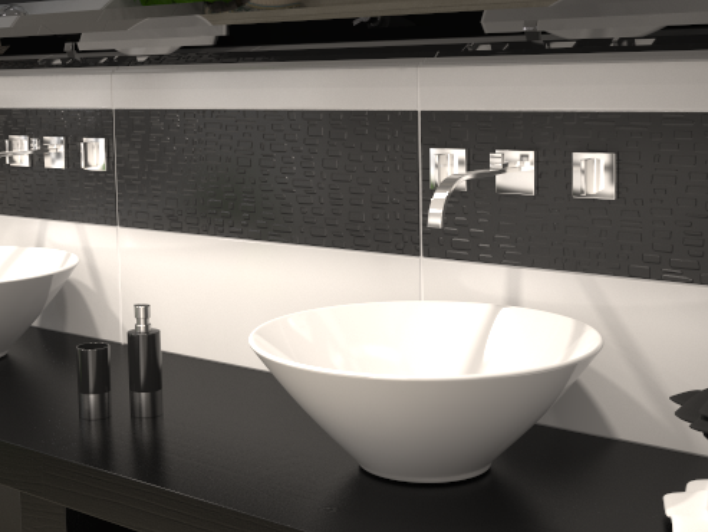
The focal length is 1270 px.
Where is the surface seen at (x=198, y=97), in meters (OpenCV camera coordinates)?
(-0.34, -0.37, 2.74)

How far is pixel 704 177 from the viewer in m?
2.09

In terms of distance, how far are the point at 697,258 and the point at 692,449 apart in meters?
0.32

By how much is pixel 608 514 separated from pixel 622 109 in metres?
0.67

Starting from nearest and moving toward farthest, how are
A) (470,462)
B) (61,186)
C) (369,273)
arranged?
(470,462)
(369,273)
(61,186)

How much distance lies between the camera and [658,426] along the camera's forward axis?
2.20 meters

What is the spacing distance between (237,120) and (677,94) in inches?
37.8

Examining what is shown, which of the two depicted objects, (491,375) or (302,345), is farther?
(302,345)

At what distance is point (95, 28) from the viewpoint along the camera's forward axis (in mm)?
2590

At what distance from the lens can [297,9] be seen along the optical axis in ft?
7.38

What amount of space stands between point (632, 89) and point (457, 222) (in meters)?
0.42

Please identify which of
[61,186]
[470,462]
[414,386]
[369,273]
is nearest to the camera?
[414,386]

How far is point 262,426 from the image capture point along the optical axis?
233 centimetres

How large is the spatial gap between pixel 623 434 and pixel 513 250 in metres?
0.36

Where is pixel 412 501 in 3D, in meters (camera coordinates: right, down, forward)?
(0.09, 0.35, 1.95)

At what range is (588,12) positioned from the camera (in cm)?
194

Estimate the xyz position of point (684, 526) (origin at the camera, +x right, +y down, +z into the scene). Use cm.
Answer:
(41, 32, 167)

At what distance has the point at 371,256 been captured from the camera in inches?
99.0

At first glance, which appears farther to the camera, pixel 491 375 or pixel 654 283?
pixel 654 283

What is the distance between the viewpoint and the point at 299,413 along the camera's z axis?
7.91 ft

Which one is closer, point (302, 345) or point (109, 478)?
point (109, 478)

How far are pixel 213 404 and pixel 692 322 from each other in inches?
35.4

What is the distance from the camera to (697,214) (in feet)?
6.91
